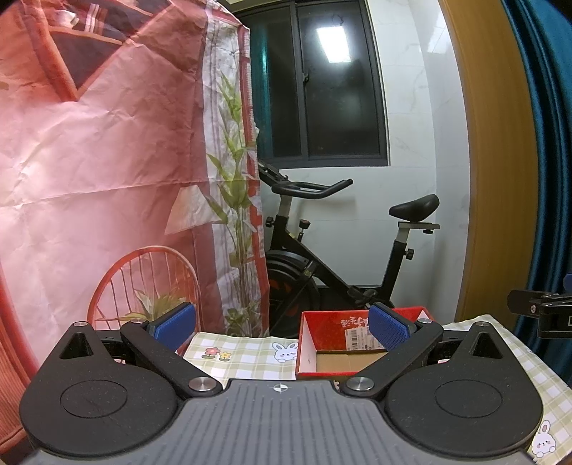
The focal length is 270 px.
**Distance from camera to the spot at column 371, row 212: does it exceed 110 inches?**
No.

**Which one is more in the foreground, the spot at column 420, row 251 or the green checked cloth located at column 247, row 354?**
green checked cloth located at column 247, row 354

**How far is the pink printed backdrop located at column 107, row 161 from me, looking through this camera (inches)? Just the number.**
17.8

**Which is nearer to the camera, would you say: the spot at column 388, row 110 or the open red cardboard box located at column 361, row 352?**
open red cardboard box located at column 361, row 352

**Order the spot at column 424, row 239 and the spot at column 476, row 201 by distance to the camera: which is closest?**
spot at column 476, row 201

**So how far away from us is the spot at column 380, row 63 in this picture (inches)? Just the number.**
48.9

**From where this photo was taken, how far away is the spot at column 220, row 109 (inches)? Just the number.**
33.5

